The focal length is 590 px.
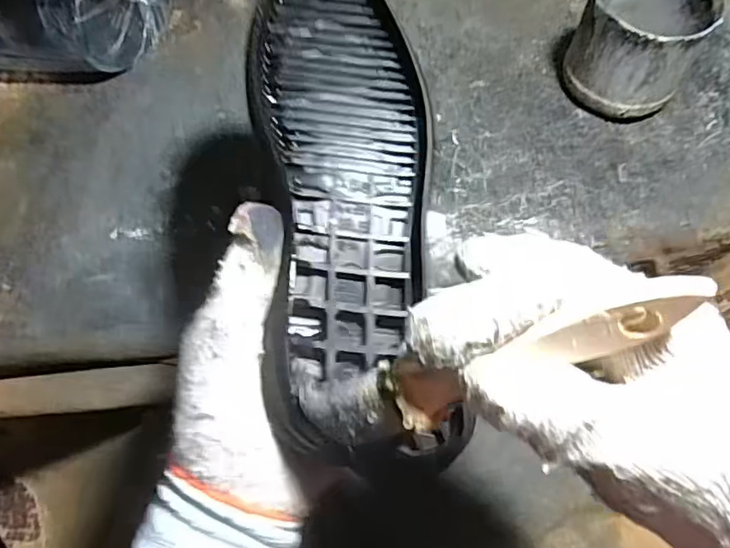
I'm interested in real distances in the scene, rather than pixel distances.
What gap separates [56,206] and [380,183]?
31.1 centimetres

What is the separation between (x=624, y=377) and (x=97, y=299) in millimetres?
374

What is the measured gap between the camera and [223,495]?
0.821ft

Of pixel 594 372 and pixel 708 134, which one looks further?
pixel 708 134

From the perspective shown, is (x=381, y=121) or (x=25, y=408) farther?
(x=25, y=408)

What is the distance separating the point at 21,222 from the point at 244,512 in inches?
13.56

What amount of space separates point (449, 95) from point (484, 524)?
341 millimetres

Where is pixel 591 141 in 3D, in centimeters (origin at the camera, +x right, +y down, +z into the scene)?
(18.4, -10.8, 48.3)

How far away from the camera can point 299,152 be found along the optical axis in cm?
30.5

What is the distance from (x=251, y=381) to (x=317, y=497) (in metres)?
0.189

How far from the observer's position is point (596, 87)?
1.542ft

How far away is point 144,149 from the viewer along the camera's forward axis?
50.0 centimetres

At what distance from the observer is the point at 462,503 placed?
0.413 metres

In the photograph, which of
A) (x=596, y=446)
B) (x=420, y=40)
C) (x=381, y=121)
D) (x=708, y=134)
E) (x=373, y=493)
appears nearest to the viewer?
(x=596, y=446)

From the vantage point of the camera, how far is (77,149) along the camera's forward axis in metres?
0.502

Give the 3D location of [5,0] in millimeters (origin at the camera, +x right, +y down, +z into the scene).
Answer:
(-301, -229, 484)

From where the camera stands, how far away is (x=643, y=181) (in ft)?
1.541

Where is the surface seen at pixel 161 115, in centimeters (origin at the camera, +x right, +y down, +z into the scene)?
(-17.9, -13.9, 51.2)

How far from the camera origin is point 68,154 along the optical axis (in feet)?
1.639

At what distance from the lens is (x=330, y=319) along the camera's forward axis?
10.93 inches

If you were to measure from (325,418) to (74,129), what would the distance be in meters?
0.409

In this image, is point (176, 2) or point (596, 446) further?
point (176, 2)

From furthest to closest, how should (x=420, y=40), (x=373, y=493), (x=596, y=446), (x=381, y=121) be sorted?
(x=420, y=40)
(x=373, y=493)
(x=381, y=121)
(x=596, y=446)
